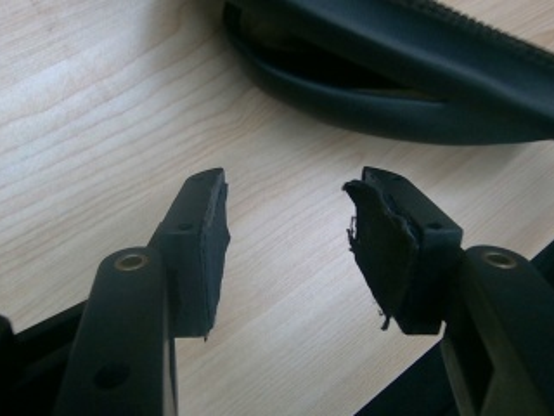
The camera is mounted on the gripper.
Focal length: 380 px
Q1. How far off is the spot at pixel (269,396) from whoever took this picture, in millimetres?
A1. 211 millimetres, roughly.

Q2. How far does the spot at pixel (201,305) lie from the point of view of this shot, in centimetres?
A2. Somewhere near 8.5 centimetres.

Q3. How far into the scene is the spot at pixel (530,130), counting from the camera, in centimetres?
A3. That's 18.3 centimetres.

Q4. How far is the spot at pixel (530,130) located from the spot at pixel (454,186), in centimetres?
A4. Best guess: 7.1 centimetres.

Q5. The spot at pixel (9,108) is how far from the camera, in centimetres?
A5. It's about 19.3 centimetres away.

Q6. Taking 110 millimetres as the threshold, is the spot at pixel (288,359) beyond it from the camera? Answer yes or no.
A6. Yes.

